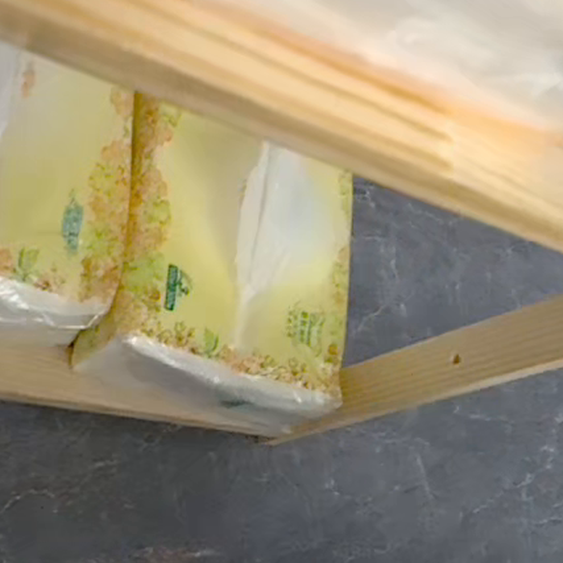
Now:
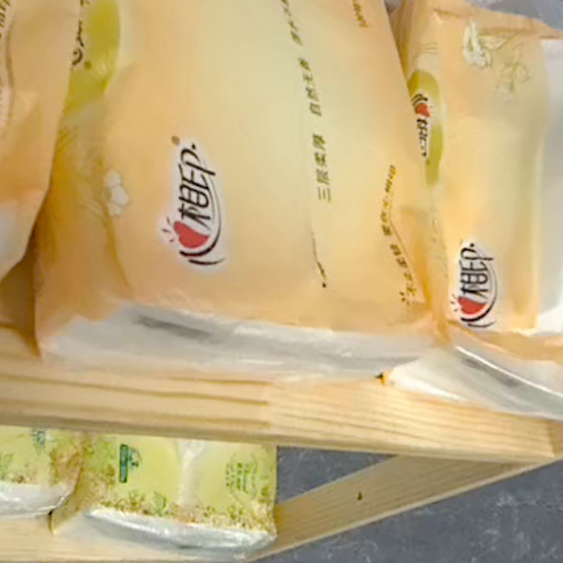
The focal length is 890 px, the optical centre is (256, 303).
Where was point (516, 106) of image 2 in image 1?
moved
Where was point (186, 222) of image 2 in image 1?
out of view
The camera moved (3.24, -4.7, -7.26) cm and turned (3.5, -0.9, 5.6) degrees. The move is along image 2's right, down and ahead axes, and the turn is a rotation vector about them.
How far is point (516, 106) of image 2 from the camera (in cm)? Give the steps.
Same point in image 1: it moved, so can't triangulate
Depth ≈ 27.3 cm
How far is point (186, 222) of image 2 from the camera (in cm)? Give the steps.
Same point in image 1: out of view, so can't triangulate
Depth ≈ 18.7 cm
